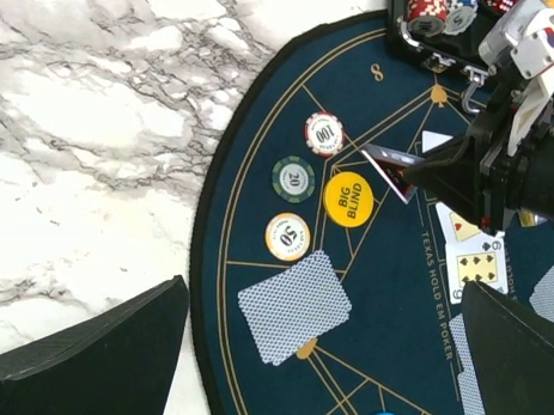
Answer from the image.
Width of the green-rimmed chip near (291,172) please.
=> Approximately 37 millimeters.
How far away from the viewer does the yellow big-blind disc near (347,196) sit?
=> About 425 millimeters.
